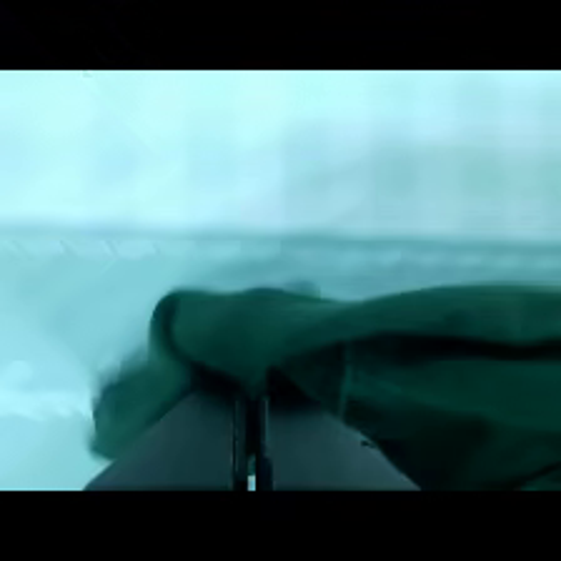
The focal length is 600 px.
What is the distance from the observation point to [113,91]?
495 millimetres

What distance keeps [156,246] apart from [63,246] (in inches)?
2.75

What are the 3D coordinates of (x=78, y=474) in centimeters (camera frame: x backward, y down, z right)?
(-44.4, 13.6, -13.5)

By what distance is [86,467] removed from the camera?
0.45 metres

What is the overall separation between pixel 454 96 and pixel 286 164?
16.9cm

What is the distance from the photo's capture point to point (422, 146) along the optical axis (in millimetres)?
521

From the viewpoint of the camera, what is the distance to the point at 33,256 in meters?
0.46

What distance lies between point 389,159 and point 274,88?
0.12 meters

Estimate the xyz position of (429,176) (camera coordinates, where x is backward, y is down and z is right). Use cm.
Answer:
(-51.7, -9.8, 14.4)

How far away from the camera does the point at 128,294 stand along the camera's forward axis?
18.10 inches

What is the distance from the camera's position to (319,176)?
503 mm

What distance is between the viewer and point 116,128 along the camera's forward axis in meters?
0.49

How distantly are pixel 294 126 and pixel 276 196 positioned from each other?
0.07m

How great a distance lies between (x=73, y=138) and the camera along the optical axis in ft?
1.57

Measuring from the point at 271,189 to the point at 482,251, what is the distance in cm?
18.7

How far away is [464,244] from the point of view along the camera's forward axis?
510mm

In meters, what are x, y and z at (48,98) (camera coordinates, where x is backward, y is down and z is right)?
(-0.485, -0.155, -0.172)

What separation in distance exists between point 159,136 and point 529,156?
32.4 cm
